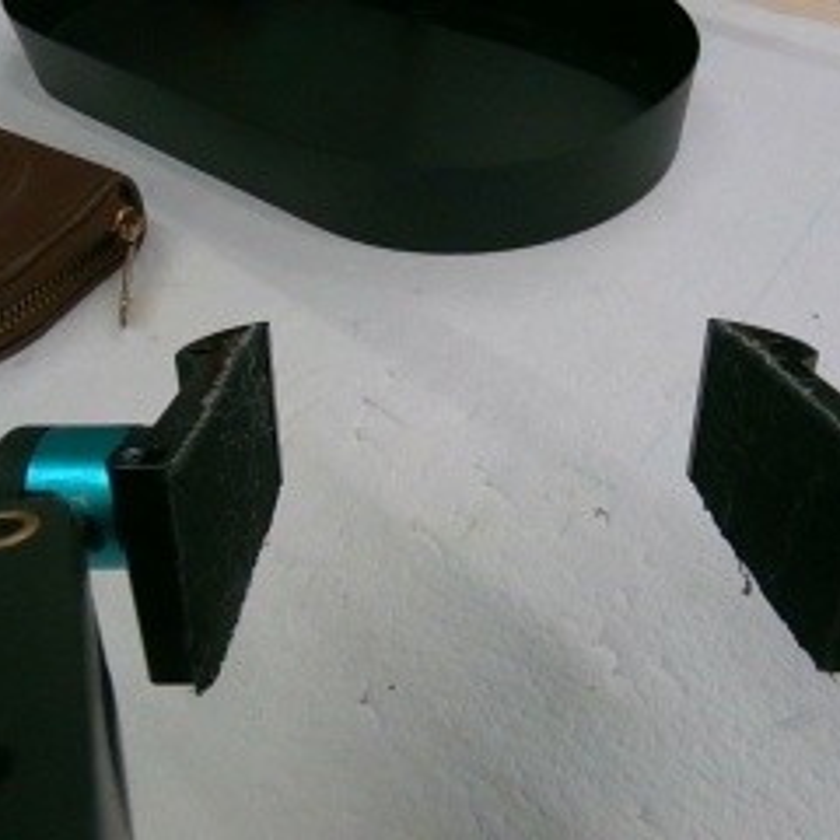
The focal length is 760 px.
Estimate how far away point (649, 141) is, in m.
0.22
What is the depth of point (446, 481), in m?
0.17
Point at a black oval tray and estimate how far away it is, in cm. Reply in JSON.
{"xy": [456, 124], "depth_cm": 27.3}
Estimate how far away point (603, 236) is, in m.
0.23
